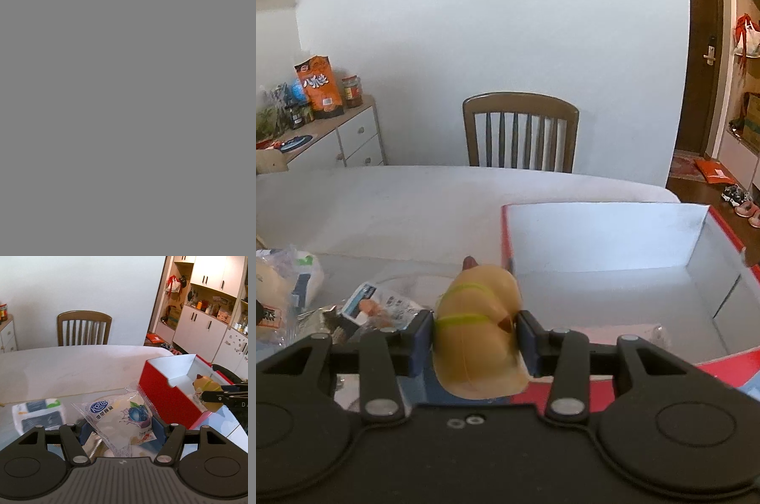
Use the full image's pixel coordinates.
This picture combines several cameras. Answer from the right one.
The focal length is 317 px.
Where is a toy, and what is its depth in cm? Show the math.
Pixel: (479, 335)
Edge pixels: (433, 332), (514, 324)
Size in pixels = √((514 − 433)² + (332 − 324)²) = 81 px
Actual size ≈ 3.3 cm
Distance from the camera = focal length × actual size / size in pixels = 317 × 3.3 / 81 = 12.9 cm
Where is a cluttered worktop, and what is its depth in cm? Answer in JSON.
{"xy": [406, 203], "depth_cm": 56.8}
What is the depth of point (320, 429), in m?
0.046
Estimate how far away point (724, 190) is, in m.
1.844
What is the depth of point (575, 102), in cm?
110.2
